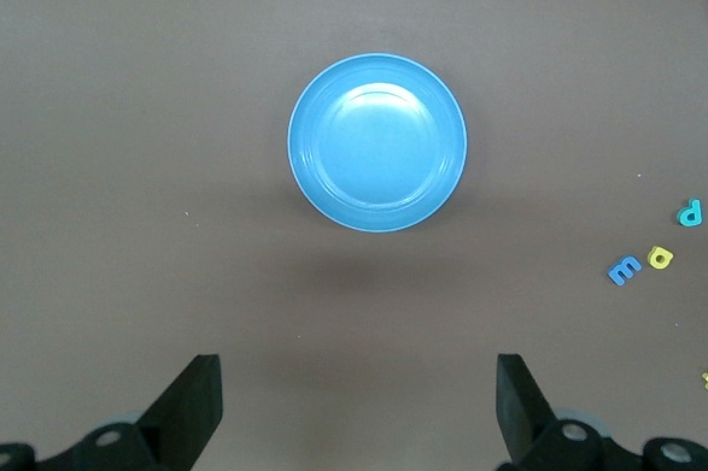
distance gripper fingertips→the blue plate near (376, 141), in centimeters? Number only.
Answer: 38.5
